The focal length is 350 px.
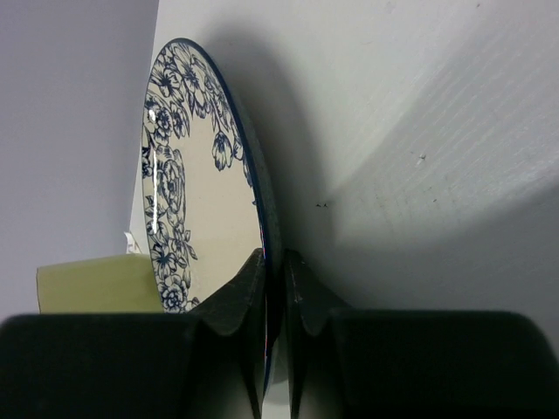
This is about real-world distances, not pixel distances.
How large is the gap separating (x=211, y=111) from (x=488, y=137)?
0.139 meters

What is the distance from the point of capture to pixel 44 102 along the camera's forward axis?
363 mm

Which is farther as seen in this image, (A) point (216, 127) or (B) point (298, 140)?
(A) point (216, 127)

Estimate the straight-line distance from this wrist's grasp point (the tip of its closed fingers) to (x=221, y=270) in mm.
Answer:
69

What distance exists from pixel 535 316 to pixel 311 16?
0.114 m

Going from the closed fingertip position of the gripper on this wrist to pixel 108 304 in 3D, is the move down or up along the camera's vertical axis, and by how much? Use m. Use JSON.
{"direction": "down", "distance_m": 0.060}

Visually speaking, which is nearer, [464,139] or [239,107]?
[464,139]

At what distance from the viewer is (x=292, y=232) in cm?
14.9

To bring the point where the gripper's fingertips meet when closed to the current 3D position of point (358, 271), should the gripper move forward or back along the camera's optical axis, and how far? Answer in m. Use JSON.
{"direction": "back", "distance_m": 0.031}

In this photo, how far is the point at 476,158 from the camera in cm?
8.0

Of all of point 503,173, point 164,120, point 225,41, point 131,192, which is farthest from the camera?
point 131,192

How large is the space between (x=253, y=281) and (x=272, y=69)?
0.094 m

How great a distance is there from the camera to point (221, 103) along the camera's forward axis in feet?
0.547

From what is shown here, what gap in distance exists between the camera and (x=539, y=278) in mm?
72

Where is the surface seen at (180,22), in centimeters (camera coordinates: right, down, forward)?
(-6.8, -13.1, 24.0)

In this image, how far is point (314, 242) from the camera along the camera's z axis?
0.449 feet

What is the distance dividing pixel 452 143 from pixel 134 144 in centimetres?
46.1

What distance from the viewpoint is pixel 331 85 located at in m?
0.119

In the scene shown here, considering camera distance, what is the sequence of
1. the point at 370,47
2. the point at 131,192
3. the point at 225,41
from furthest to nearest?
the point at 131,192 → the point at 225,41 → the point at 370,47

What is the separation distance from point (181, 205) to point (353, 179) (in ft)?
0.560

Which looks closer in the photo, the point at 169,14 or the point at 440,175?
the point at 440,175

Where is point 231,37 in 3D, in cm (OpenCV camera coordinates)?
(-2.3, -8.8, 17.7)

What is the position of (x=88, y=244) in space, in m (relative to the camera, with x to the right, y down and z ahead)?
(-0.360, 0.070, 0.655)

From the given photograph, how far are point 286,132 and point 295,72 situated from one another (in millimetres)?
24

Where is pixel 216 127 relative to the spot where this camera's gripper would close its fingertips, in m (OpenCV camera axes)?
(-0.032, -0.064, 0.034)

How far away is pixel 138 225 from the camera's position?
48.6 cm

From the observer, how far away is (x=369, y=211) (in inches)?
4.37
